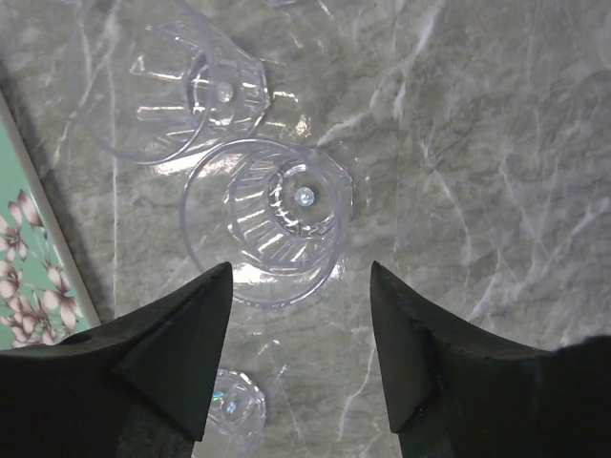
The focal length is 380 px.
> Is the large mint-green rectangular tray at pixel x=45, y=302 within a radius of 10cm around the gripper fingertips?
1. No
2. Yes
1
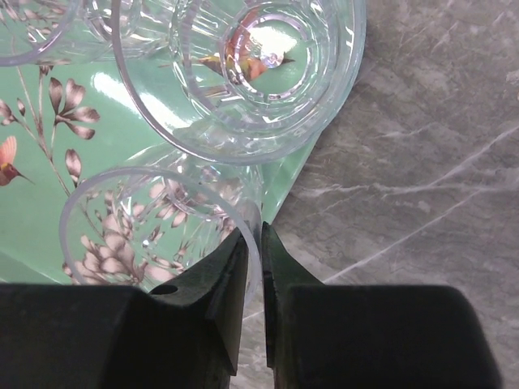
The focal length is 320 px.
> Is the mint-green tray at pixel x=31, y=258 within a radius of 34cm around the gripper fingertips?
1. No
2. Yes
2
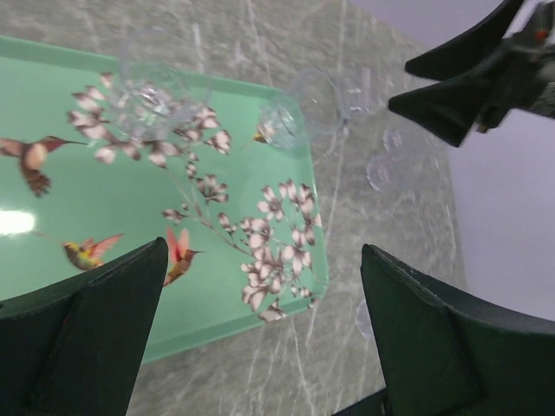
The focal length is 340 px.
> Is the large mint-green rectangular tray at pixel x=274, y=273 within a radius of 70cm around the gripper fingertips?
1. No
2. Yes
2
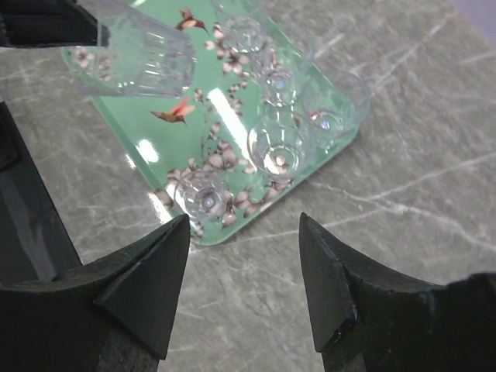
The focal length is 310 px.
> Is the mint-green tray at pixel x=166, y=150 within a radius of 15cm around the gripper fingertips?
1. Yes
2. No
2
